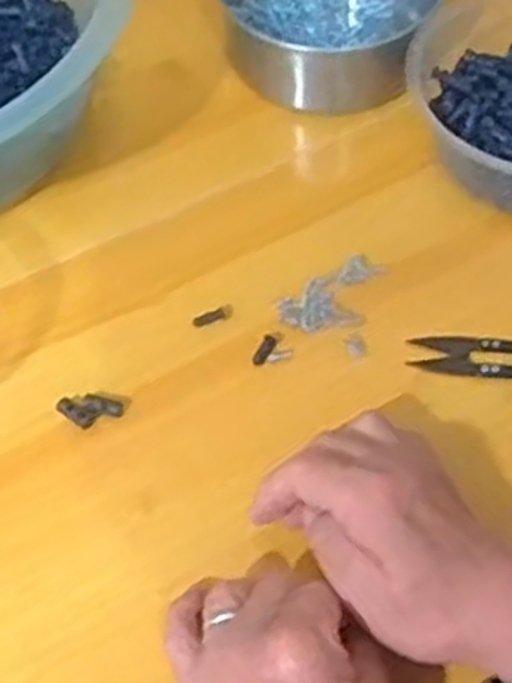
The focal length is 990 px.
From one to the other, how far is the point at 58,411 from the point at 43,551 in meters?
0.070

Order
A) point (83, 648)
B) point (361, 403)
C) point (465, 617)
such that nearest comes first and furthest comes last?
point (465, 617) → point (83, 648) → point (361, 403)

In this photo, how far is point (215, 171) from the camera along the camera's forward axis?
1.921ft

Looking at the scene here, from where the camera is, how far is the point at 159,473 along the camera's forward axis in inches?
17.56

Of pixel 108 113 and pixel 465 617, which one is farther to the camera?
pixel 108 113

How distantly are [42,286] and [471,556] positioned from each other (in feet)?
0.856

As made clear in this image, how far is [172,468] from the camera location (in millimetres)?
447

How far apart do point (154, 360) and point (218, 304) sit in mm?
45

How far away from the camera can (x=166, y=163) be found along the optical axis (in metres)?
0.577

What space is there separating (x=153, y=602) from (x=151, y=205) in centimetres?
24.1

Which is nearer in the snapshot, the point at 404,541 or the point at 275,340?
the point at 404,541

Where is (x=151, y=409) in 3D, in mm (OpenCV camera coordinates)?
(-49, 32, 465)

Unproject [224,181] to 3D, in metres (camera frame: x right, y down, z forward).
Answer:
(-0.018, -0.093, 0.585)

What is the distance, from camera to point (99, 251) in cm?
53.5

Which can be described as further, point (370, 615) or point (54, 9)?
point (54, 9)

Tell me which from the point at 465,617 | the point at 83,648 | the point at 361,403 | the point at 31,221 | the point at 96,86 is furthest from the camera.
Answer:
the point at 96,86

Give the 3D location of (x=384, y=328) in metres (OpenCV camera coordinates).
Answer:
(0.063, -0.006, 0.483)

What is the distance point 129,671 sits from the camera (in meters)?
0.395

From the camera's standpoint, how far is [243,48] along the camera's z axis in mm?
567

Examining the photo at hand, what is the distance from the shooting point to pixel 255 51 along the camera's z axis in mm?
563

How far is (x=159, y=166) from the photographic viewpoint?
57.6 centimetres

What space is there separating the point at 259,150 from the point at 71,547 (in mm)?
275

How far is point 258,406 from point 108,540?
3.64 inches
